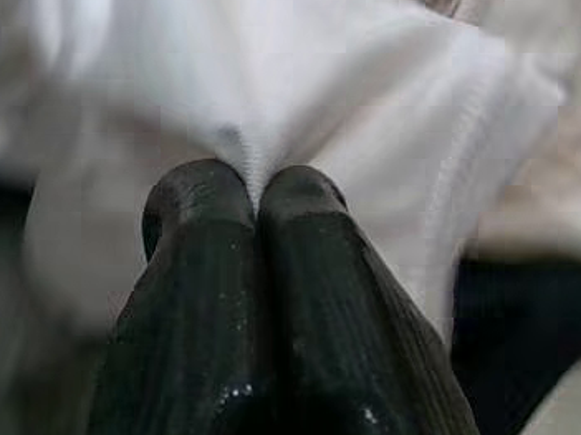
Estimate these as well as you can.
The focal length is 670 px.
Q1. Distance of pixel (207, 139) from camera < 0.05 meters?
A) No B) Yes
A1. A) No

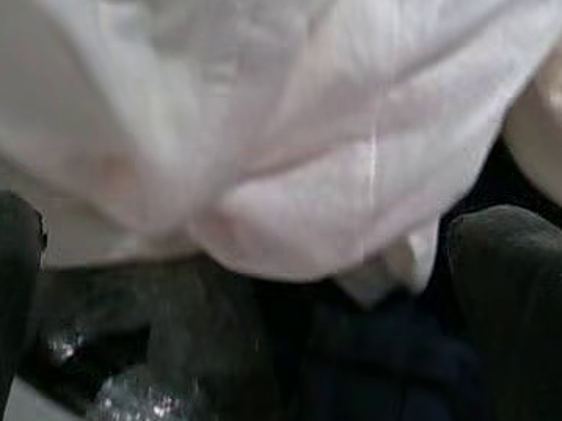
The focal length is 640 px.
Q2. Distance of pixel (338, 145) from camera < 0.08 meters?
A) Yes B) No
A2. B) No

